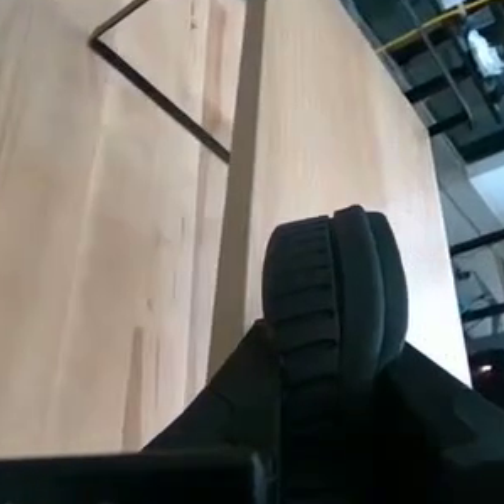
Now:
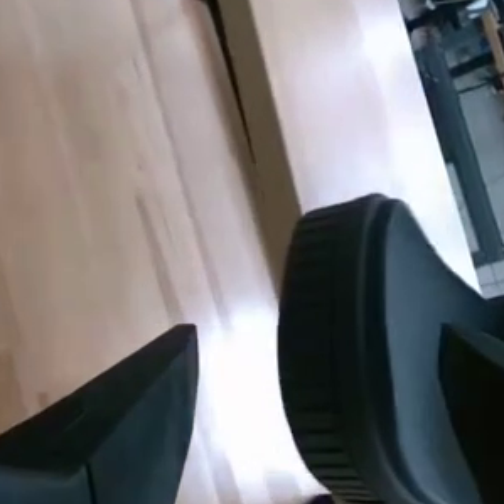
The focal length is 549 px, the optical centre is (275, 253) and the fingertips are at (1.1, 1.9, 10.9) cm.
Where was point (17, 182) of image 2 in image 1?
[18, 273]
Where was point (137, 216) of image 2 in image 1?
[129, 346]
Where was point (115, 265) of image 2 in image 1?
[81, 381]
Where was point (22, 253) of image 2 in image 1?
out of view
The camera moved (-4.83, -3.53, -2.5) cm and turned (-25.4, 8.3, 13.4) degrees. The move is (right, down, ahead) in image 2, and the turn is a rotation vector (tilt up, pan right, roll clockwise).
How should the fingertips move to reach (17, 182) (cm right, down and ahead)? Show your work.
Same point in image 1: (18, 273)
Lens distortion: small
Corrected for the turn = (18, 273) rotated by (25.4, -8.3, -13.4) degrees = (-125, 91)
Parallax in x = -125 − 17 = -142 px
Pixels from centre = -125 − 275 = -400 px
Depth = (focal length × move right − pixels from centre × move ahead) ÷ parallax = (549 × (-4.83) − (-400) × (-2.5)) ÷ (-142) = (-2651.67 − 1000) ÷ (-142) = -3651.67 ÷ (-142) = 25.7 cm
Right of the camera = (x − centre x) × depth ÷ focal length = (17 − 275) × 25.7 ÷ 549 = -12.1 cm
Down from the camera = (y − centre y) × depth ÷ focal length = (182 − 253) × 25.7 ÷ 549 = -3.3 cm
From the fingertips = (right, down, depth) − fingertips = (-12.1, -3.3, 25.7) − (1.1, 1.9, 10.9) = (-13.2, -5.2, 14.8) cm
If I closed now, would that point be between the fingertips? no
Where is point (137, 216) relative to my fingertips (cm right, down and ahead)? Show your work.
Same point in image 1: (129, 346)
Lens distortion: small
Corrected for the turn = (129, 346) rotated by (25.4, -8.3, -13.4) degrees = (35, 142)
Parallax in x = 35 − 137 = -102 px
Pixels from centre = 35 − 275 = -240 px
Depth = (focal length × move right − pixels from centre × move ahead) ÷ parallax = (549 × (-4.83) − (-240) × (-2.5)) ÷ (-102) = (-2651.67 − 600) ÷ (-102) = -3251.67 ÷ (-102) = 31.9 cm
Right of the camera = (x − centre x) × depth ÷ focal length = (137 − 275) × 31.9 ÷ 549 = -8.0 cm
Down from the camera = (y − centre y) × depth ÷ focal length = (216 − 253) × 31.9 ÷ 549 = -2.1 cm
From the fingertips = (right, down, depth) − fingertips = (-8.0, -2.1, 31.9) − (1.1, 1.9, 10.9) = (-9.1, -4.0, 21.0) cm
If I closed now, would that point be between the fingertips? no
